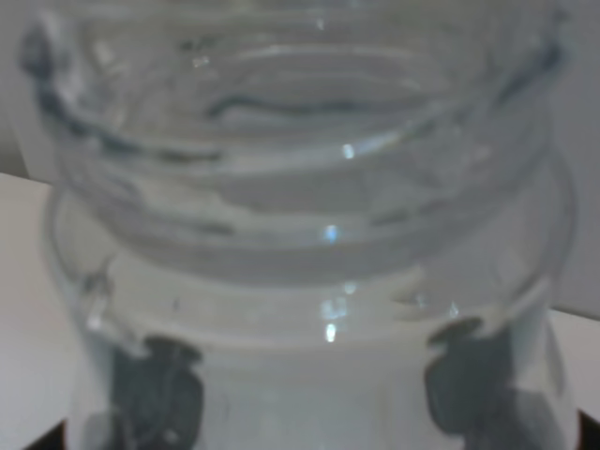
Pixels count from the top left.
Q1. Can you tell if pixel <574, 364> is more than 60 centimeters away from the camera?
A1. no

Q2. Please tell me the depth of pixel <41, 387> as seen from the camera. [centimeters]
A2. 24.4 centimeters

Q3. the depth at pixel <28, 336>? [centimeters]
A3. 26.6 centimeters

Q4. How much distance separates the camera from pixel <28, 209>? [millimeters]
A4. 333 millimeters

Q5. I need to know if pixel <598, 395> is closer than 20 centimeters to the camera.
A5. no

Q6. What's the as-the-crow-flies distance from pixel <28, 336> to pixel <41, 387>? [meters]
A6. 0.032 meters

